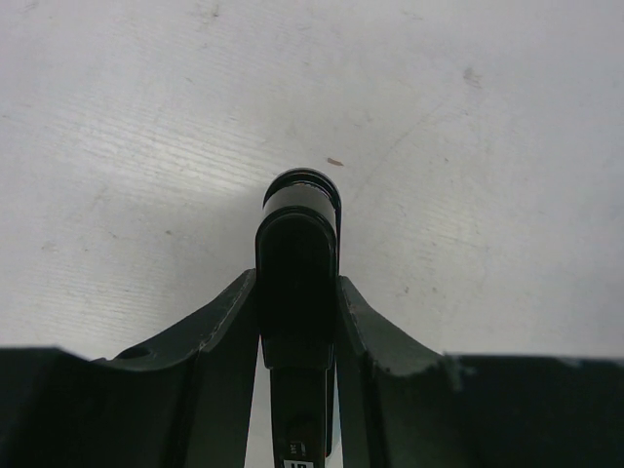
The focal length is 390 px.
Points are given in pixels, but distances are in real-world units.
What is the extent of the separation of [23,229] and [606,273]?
1.508 ft

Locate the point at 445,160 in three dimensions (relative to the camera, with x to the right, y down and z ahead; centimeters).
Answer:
(10.4, -6.0, 29.5)

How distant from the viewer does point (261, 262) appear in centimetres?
13.1

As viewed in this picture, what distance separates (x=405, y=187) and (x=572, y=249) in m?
0.170

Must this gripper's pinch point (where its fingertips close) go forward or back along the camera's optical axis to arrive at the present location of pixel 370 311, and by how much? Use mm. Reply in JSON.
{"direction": "back", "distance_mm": 47}

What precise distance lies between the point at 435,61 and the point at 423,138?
5.8cm

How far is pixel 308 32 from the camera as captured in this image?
26.2 cm

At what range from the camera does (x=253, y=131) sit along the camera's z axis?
25.9 cm

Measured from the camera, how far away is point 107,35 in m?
0.233

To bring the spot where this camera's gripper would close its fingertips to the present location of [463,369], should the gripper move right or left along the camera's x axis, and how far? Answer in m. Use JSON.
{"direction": "right", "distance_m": 0.018}

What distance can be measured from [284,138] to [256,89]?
0.037 m

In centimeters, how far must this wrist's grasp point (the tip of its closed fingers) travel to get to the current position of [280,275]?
1.9

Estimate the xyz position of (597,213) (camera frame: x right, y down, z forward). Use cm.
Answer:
(25.4, -2.2, 33.4)

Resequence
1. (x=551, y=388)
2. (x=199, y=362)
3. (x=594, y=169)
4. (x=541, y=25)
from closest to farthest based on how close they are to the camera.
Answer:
1. (x=551, y=388)
2. (x=199, y=362)
3. (x=541, y=25)
4. (x=594, y=169)

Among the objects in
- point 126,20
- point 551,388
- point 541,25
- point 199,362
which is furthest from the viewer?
point 541,25

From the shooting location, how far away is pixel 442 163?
294mm

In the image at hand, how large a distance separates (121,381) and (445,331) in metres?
0.302

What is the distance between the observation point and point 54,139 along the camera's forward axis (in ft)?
0.760

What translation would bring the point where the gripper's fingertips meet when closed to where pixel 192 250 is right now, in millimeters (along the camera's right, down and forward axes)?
(-74, -9, 108)

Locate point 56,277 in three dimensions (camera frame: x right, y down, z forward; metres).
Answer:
(-0.160, 0.025, 0.239)

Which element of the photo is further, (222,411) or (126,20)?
(126,20)

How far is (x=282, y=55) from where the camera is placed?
0.850ft

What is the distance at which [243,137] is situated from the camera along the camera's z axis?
258mm

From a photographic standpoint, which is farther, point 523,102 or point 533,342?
point 533,342

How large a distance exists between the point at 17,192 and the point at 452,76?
1.011 ft

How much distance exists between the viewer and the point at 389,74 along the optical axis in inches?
10.95

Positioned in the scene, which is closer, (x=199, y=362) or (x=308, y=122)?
(x=199, y=362)
